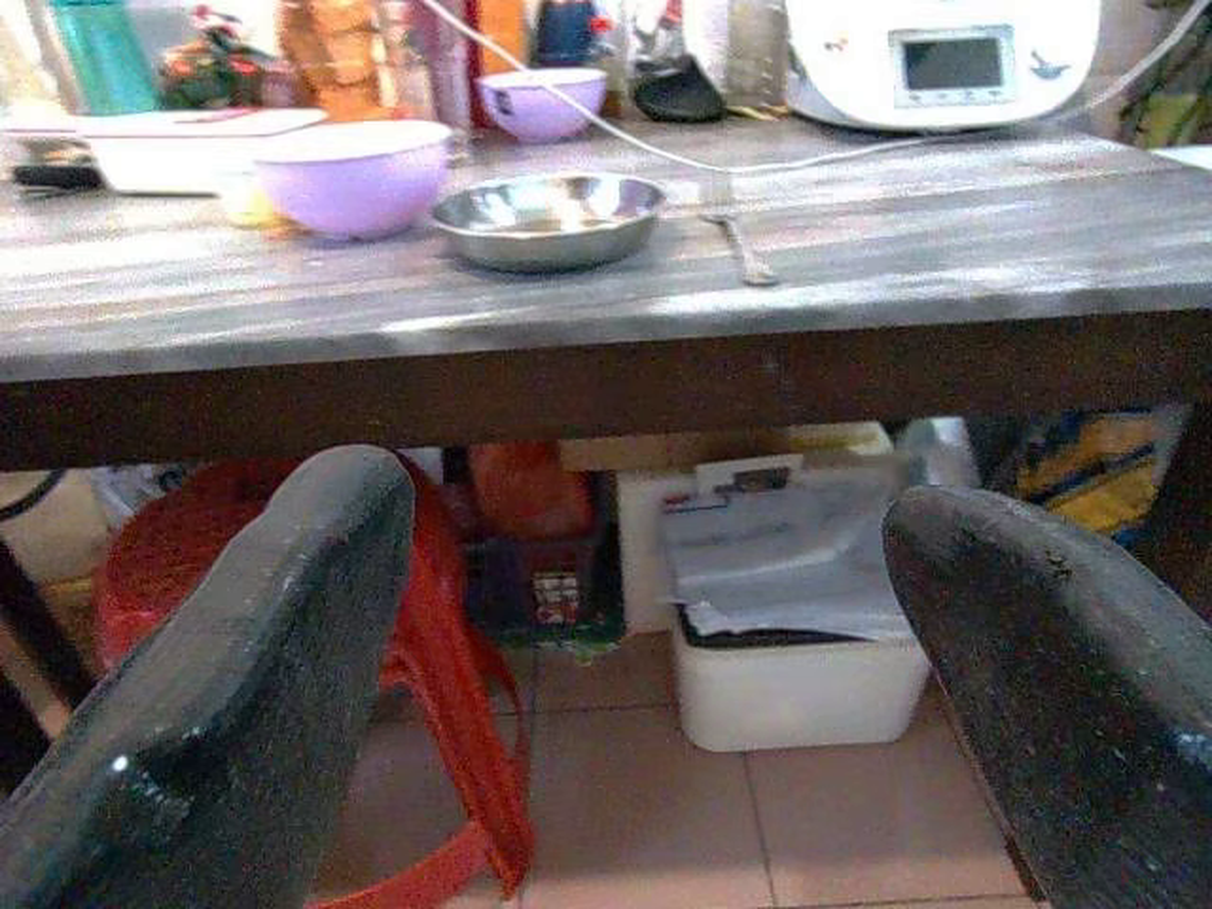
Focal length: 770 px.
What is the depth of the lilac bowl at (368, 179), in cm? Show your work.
Real size ~ 11.9 cm
Edges: (261, 185), (443, 176)
Size in the image = sqrt((443 - 261)**2 + (185 - 176)**2) = 182 px
Distance = focal length * real size / size in the image = 770 * 11.9 / 182 = 50.3 cm
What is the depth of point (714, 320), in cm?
40.5
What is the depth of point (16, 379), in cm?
40.9
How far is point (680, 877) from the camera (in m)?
0.861
